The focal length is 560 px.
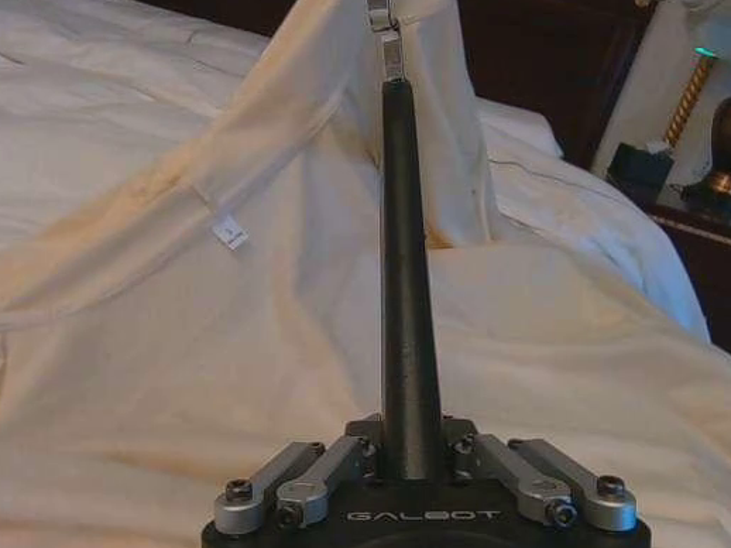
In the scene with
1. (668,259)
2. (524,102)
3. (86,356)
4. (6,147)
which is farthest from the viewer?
(524,102)

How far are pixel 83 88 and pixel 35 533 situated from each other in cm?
84.1

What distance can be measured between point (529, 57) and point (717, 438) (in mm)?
1568

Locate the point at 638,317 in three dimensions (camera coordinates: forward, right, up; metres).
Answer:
(0.507, 0.253, -0.040)

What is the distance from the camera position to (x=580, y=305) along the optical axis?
500 mm

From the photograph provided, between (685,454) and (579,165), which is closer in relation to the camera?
(685,454)

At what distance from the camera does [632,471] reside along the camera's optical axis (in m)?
0.353

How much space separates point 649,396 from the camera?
1.442ft

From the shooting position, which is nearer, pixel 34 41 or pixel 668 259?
pixel 668 259

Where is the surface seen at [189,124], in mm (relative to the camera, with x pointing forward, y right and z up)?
(848, -262, 222)

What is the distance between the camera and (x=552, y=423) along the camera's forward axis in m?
0.378

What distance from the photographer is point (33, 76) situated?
86.9 centimetres

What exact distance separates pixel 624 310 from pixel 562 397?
6.03 inches

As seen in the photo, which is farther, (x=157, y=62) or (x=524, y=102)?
(x=524, y=102)

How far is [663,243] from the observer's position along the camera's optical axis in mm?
865

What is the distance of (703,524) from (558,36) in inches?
66.77

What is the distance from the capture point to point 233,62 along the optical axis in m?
1.164

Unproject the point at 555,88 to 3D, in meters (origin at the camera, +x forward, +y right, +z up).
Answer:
(1.771, 0.600, 0.585)

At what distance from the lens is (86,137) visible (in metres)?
0.677

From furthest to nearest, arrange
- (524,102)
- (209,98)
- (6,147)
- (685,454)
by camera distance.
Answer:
1. (524,102)
2. (209,98)
3. (6,147)
4. (685,454)

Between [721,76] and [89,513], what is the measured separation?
77.24 inches

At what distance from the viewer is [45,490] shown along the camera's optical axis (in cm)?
19.9

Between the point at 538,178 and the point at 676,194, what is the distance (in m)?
0.797
